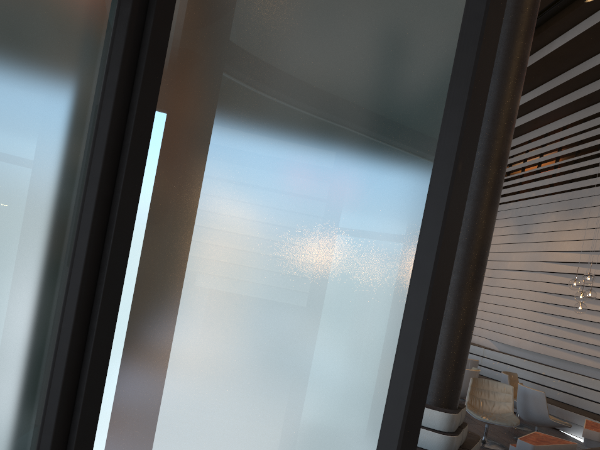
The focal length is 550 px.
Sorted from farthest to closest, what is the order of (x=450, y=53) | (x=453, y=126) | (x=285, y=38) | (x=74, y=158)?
(x=285, y=38) > (x=74, y=158) > (x=450, y=53) > (x=453, y=126)

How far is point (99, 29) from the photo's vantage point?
760 millimetres

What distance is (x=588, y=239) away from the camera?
8972 millimetres

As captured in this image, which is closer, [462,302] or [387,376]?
[387,376]

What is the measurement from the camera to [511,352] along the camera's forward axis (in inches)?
412

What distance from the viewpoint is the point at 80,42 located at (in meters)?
0.73

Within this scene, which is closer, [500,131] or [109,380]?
[109,380]

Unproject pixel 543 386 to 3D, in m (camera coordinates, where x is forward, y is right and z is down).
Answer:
(9.50, 4.24, 2.80)

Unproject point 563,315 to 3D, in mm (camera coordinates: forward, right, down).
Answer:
(9351, 4449, 1537)

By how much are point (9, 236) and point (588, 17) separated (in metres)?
9.15

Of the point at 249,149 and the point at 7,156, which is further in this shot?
the point at 249,149

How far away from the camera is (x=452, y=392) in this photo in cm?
498

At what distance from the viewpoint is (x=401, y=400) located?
1.92 ft

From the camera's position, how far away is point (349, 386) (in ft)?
2.17

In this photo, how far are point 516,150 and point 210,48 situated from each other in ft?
40.7

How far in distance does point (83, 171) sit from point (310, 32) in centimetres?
36

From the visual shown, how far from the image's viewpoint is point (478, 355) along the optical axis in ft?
35.9

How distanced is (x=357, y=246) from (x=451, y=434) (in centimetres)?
463

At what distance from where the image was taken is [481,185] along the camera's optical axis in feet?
16.8

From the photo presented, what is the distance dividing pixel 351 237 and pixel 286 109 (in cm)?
21

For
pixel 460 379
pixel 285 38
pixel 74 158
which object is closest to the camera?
pixel 74 158

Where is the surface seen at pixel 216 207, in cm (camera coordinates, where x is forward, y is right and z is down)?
(82, -12, -3)

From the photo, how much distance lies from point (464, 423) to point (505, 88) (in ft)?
10.4
